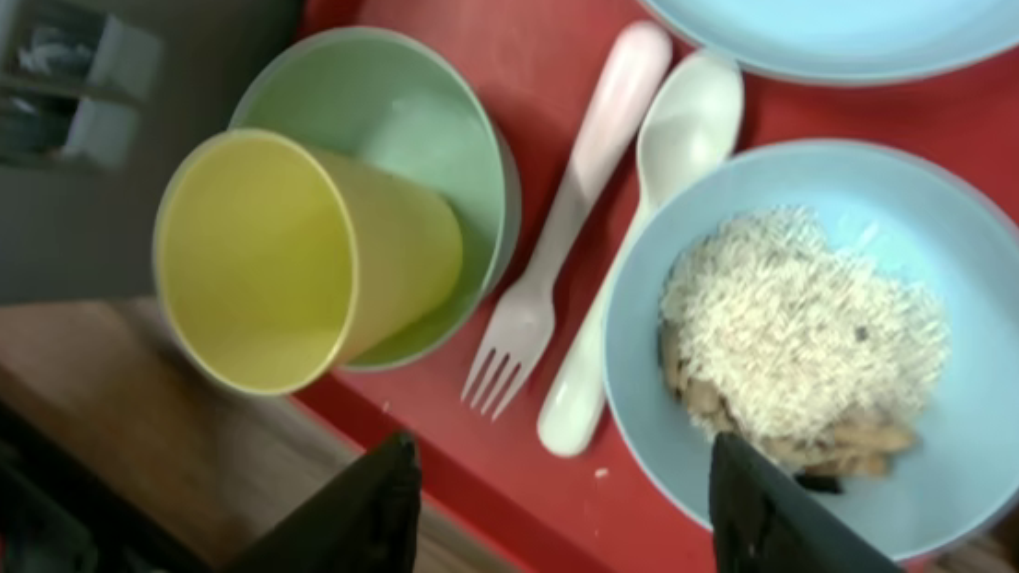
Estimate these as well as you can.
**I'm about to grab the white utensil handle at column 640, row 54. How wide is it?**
My estimate is 1.7 centimeters.

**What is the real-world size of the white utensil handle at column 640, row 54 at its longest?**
I'd put the white utensil handle at column 640, row 54 at 10.0 centimeters.

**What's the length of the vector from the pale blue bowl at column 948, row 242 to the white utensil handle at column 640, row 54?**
Just about 11.5 centimeters.

